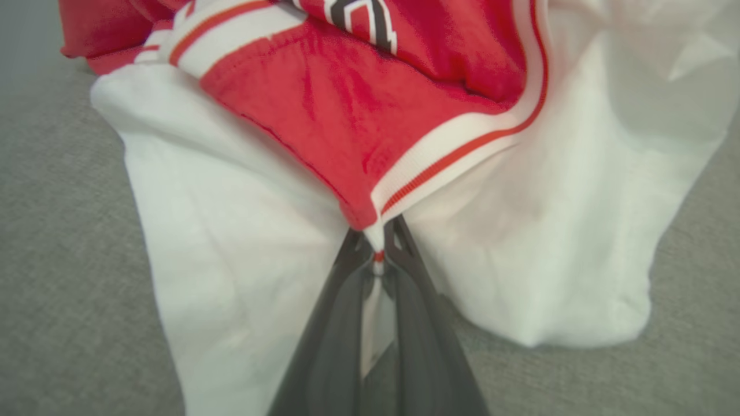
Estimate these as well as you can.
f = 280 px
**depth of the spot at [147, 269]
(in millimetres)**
Its depth is about 83 millimetres.

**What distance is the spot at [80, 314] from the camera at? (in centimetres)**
The camera is 7.5 centimetres from the spot at [80, 314].

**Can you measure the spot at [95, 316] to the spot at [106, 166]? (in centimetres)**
Just about 5.5 centimetres.

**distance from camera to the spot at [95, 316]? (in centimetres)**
7.5 centimetres from the camera.

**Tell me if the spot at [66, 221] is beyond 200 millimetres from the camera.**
no

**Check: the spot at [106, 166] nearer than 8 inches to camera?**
yes

